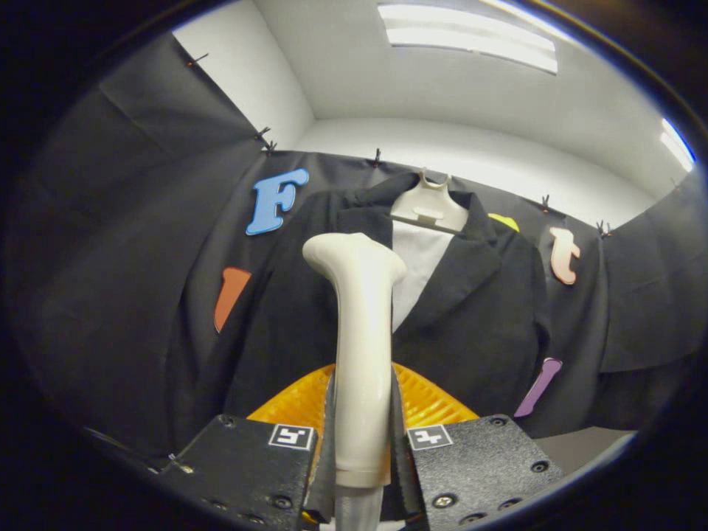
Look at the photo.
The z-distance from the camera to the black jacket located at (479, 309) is 10.3 centimeters.
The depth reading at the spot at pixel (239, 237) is 37.1 centimeters.
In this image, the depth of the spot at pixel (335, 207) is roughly 13.8 centimeters.
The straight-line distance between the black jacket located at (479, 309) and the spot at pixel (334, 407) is 8.4 centimeters.
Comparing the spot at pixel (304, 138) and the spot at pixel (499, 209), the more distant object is the spot at pixel (304, 138).
